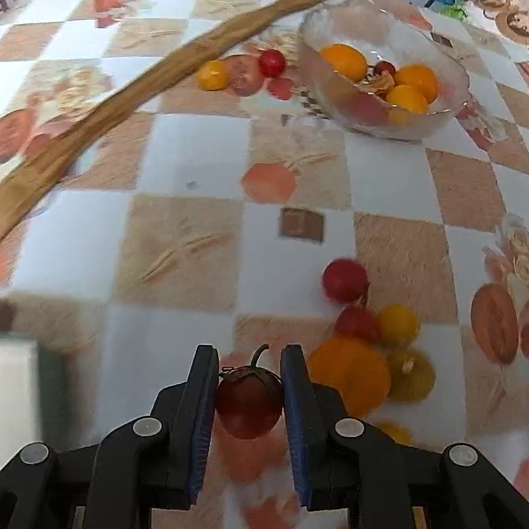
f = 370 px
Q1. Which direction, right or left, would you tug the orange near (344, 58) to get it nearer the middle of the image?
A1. Left.

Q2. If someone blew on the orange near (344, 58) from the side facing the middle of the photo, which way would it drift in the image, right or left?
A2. Right.

